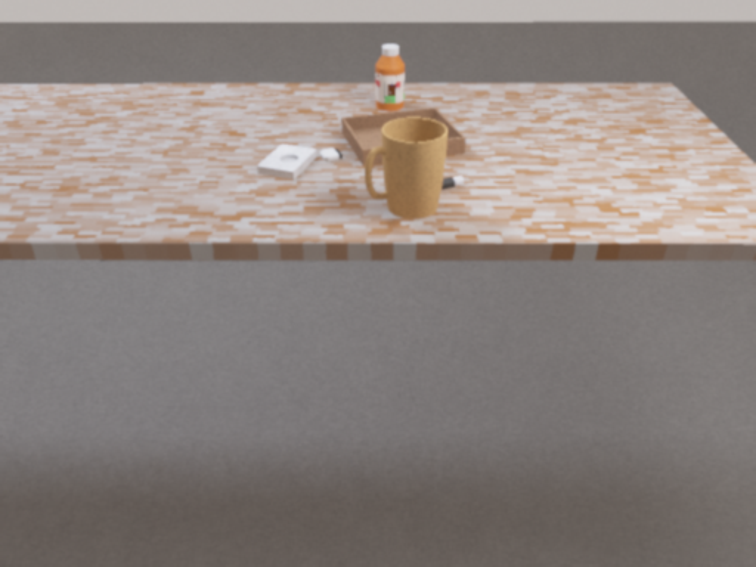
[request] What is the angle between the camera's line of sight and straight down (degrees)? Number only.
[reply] 55
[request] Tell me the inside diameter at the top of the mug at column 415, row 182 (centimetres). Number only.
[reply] 8.4
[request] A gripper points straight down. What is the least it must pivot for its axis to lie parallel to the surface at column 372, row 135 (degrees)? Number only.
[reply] 89
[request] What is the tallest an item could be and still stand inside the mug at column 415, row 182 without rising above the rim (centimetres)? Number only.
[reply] 11.4
